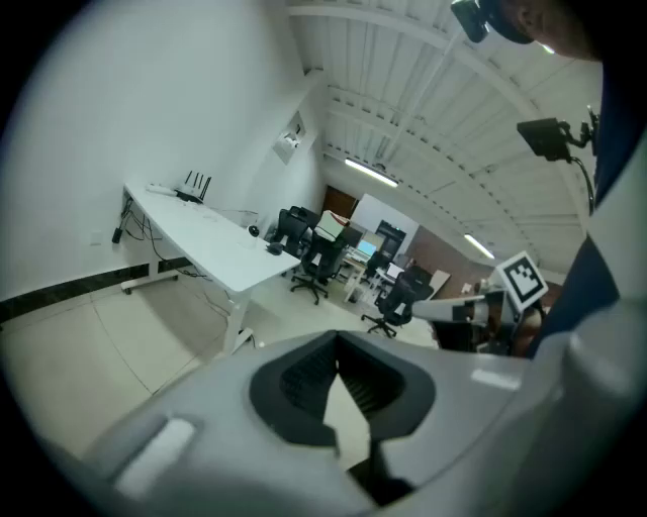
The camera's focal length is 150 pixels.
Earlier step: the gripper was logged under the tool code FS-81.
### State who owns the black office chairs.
Can't tell from the photo.

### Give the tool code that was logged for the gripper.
The gripper was logged under the tool code FS-81.

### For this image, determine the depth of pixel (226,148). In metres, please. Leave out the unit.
1.04

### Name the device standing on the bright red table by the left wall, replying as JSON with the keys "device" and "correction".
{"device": "a router-like device with several upright black antennas", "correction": "the table by the left wall is white, not red"}

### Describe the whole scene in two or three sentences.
This is a wide-angle, tilted view of a bright indoor workspace with white walls, a pale tiled floor and a ribbed, curved ceiling with strip lights. Office chairs and desks fill the background, and part of a person is visible at the top right. Gripper parts in grey and black take up the foreground.

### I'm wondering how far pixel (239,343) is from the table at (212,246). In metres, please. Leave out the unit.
0.76

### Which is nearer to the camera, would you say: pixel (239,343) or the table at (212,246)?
table at (212,246)

